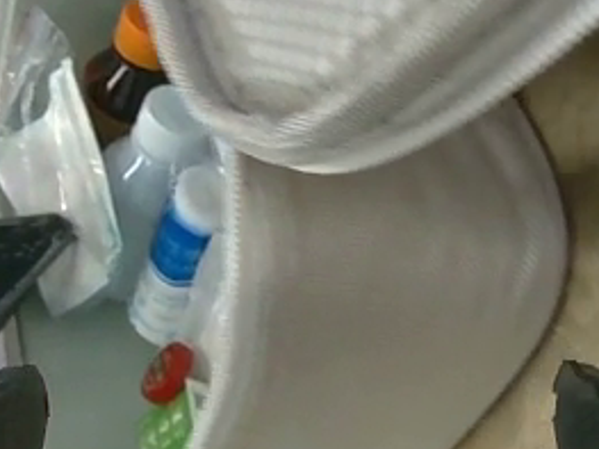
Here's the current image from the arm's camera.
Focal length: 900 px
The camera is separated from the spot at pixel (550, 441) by 21 cm.
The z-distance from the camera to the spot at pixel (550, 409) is 21 cm.
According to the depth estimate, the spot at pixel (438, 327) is 20 cm from the camera.
